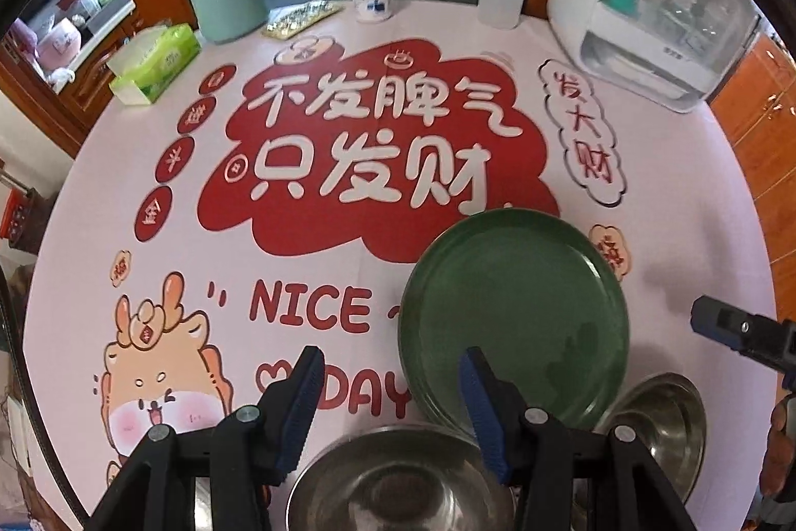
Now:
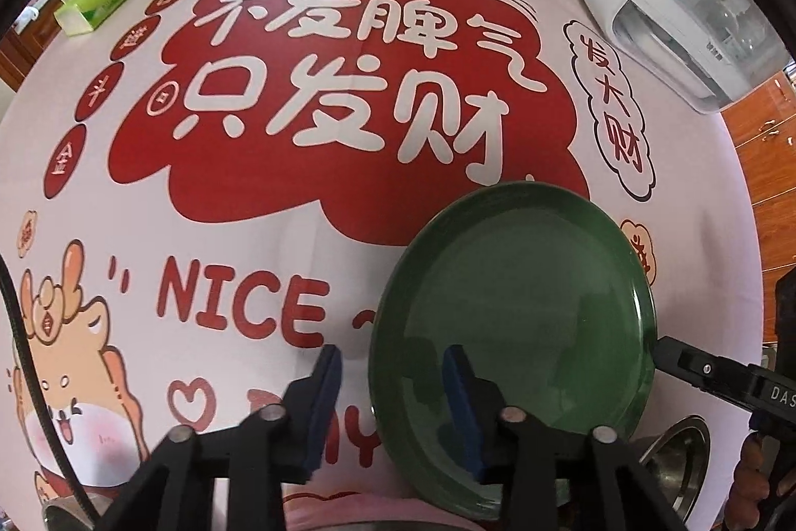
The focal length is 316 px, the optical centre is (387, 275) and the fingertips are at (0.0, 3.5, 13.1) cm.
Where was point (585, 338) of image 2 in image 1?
[566, 321]
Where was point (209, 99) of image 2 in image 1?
[273, 170]
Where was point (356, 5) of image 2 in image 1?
[370, 86]
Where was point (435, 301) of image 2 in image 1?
[440, 295]
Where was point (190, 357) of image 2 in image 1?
[275, 346]
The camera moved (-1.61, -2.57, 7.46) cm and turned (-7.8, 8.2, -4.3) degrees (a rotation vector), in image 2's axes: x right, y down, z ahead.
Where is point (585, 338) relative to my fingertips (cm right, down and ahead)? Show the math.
In image 1: (566, 321)
Lens distortion: too large to triangulate
Depth by eye ≈ 14.8 cm
Right of the camera ≈ 11.0 cm
Down from the camera ≈ 3.5 cm
Offset = (right, down, depth) - fingertips = (11.0, 3.5, 14.8) - (0.0, 3.5, 13.1) = (11.0, 0.0, 1.7) cm
Between the fingers? no
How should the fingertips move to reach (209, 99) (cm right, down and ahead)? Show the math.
In image 1: (273, 170)
Lens distortion: too large to triangulate
Depth by eye ≈ 15.3 cm
Right of the camera ≈ -11.3 cm
Down from the camera ≈ -11.1 cm
Offset = (right, down, depth) - fingertips = (-11.3, -11.1, 15.3) - (0.0, 3.5, 13.1) = (-11.3, -14.6, 2.2) cm
Between the fingers? no
